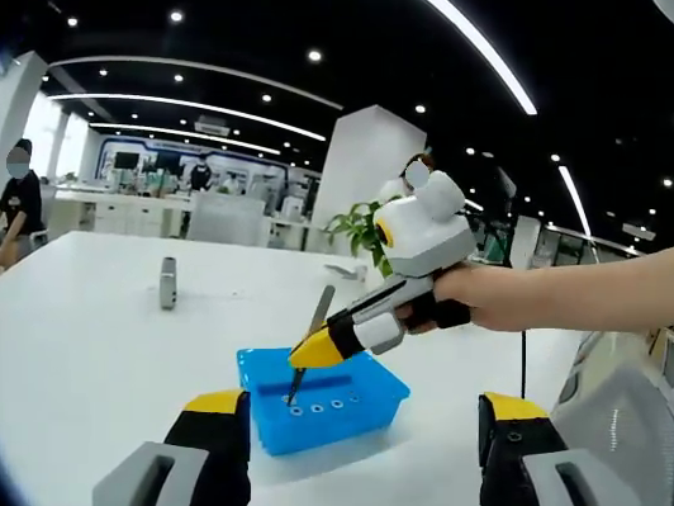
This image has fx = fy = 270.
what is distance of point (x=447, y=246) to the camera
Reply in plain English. It's roughly 19.0 centimetres from the lens.
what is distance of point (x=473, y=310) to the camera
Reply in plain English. It's roughly 20.5 centimetres from the lens.
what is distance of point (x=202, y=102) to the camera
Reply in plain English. It's roughly 334.9 centimetres from the lens.
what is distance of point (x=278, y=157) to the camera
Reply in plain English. It's roughly 496.2 centimetres from the lens.
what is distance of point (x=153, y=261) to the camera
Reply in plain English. It's roughly 63.3 centimetres from the lens.
